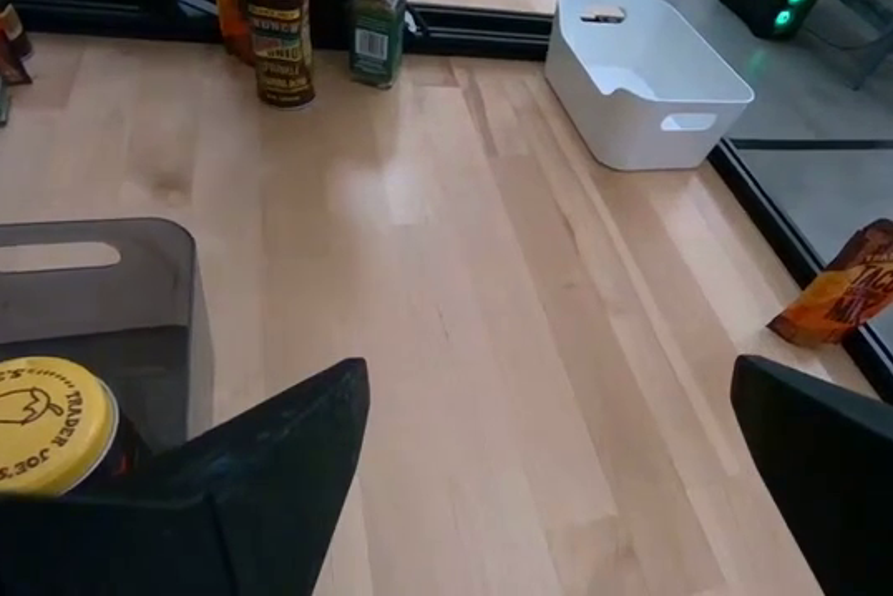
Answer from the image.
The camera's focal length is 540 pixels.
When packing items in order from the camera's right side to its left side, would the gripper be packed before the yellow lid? yes
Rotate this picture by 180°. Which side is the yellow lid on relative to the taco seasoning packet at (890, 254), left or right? right
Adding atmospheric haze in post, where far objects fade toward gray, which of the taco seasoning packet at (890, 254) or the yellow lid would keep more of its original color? the yellow lid
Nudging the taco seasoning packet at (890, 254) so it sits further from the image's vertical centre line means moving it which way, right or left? right
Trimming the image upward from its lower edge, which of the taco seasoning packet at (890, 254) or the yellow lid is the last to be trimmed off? the taco seasoning packet
